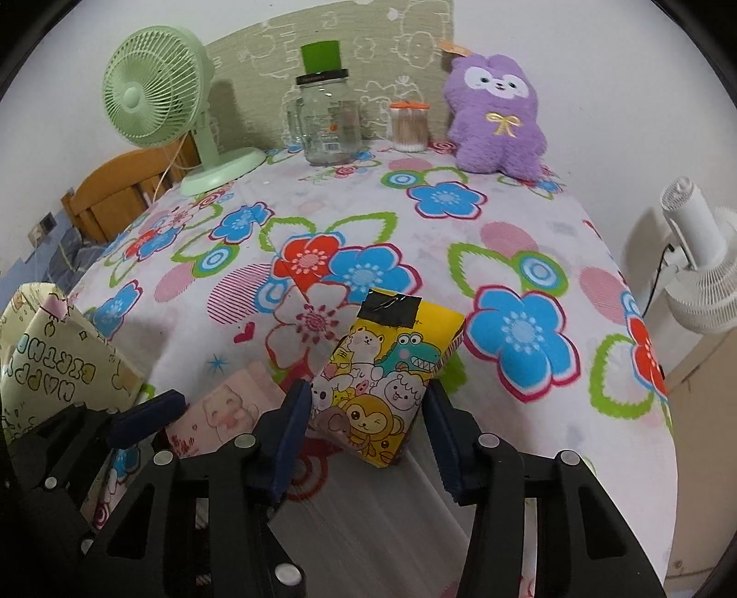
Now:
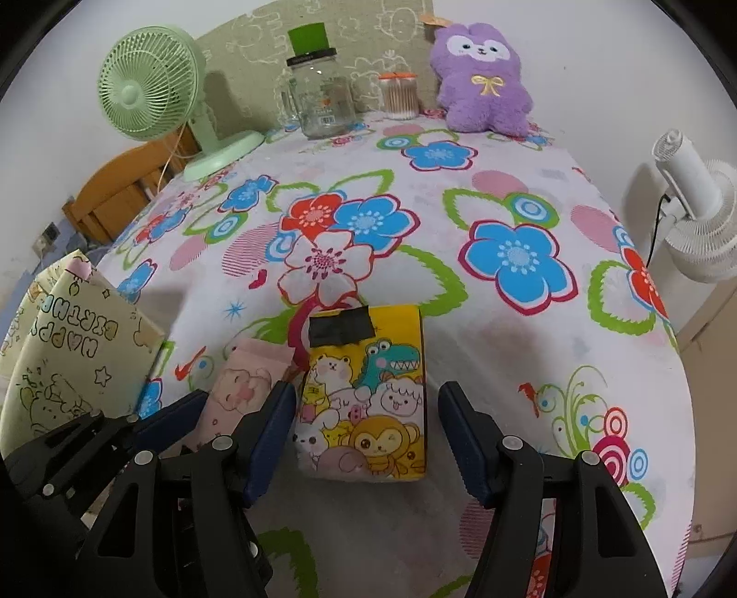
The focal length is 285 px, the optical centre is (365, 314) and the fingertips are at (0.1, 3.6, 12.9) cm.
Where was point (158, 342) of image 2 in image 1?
[137, 385]
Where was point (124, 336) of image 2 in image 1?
[102, 379]
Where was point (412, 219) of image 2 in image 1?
[414, 278]
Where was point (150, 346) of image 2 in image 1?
[129, 389]
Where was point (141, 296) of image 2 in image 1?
[124, 323]
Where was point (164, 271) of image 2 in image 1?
[149, 299]
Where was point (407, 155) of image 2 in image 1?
[412, 196]
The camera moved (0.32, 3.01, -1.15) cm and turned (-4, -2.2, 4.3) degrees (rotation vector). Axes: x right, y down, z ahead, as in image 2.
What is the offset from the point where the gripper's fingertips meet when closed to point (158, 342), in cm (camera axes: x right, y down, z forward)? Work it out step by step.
In image 1: (137, 385)
Lens distortion: too large to triangulate
Depth by eye ≈ 16.5 cm
Right of the camera ≈ -15.0 cm
Down from the camera ≈ 2.0 cm
From the fingertips = (right, down, depth) − fingertips = (-15.0, 2.0, 16.5) − (0.1, 3.6, 12.9) = (-15.1, -1.6, 3.6) cm
Would the fingertips close on that exact spot? no
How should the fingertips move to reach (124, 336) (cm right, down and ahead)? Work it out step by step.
In image 1: (102, 379)
Lens distortion: too large to triangulate
Depth by eye ≈ 13.2 cm
Right of the camera ≈ -15.4 cm
Down from the camera ≈ 1.4 cm
From the fingertips = (right, down, depth) − fingertips = (-15.4, 1.4, 13.2) − (0.1, 3.6, 12.9) = (-15.5, -2.2, 0.3) cm
Would the fingertips close on that exact spot? no
